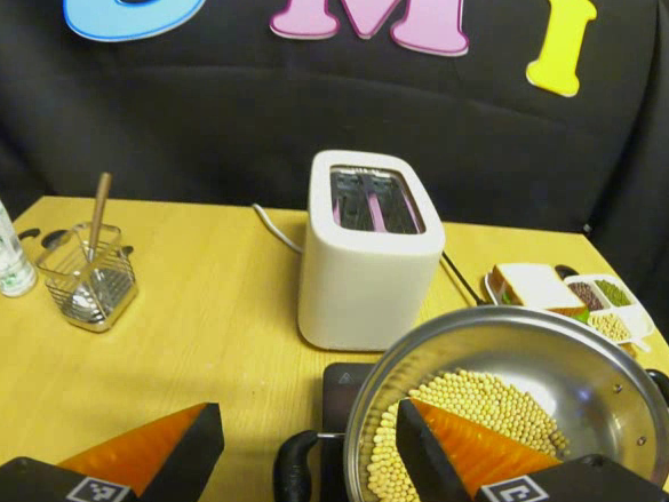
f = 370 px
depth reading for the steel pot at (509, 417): 25.5cm
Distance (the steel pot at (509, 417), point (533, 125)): 69.7cm
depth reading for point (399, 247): 29.8cm
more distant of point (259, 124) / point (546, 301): Point (259, 124)
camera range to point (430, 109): 65.0cm
